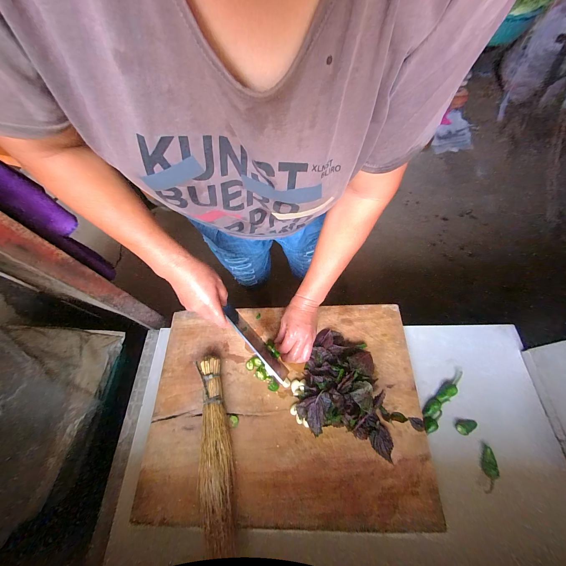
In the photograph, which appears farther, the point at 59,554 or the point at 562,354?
the point at 59,554

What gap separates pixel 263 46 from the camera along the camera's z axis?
17.2cm

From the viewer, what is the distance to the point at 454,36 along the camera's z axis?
0.174 meters

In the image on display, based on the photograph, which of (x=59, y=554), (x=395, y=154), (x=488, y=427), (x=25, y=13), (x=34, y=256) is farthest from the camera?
(x=59, y=554)

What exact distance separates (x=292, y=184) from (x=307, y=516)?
0.497m

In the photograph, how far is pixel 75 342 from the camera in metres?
0.683

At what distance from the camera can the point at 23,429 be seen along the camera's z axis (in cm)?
55.0

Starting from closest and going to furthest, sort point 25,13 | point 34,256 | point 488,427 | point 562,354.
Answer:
1. point 25,13
2. point 34,256
3. point 562,354
4. point 488,427

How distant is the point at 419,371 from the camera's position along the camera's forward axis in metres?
0.516

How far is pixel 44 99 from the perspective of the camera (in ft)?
0.669

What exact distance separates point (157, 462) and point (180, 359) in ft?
0.589

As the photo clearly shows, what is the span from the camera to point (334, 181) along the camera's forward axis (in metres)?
0.258

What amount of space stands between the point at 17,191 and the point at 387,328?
68.2cm

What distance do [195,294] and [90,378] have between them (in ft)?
1.660

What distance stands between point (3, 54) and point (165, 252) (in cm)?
22.1

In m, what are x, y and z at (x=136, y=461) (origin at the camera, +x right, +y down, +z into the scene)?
(-0.279, 0.339, 0.454)

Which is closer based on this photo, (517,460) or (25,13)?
(25,13)

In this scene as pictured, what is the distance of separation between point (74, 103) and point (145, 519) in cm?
57.3

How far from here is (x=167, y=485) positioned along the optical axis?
0.415 metres

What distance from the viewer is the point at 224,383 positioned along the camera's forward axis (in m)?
0.484

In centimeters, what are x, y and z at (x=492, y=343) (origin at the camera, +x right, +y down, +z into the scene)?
(45.9, 13.3, 52.2)

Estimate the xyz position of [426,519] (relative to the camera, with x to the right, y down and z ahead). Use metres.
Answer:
(0.222, 0.367, 0.369)

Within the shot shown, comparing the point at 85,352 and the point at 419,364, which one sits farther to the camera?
the point at 85,352
